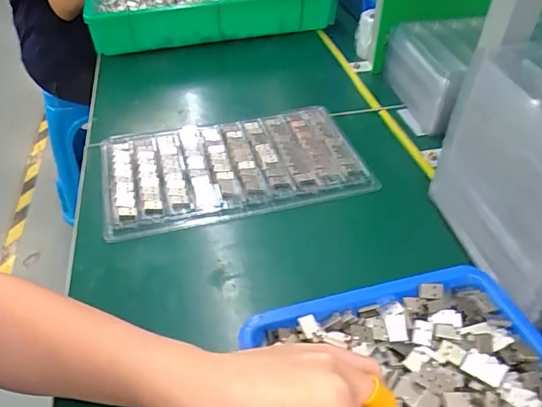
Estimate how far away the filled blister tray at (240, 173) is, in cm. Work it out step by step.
Endpoints: (102, 228), (377, 178)
True size ≈ 32.6 cm
Apparent size = √((377 − 102)² + (228 − 178)²) = 280 px
Focal length ≈ 460 px
Distance from the camera = focal length × true size / apparent size = 460 × 32.6 / 280 = 53.6 cm
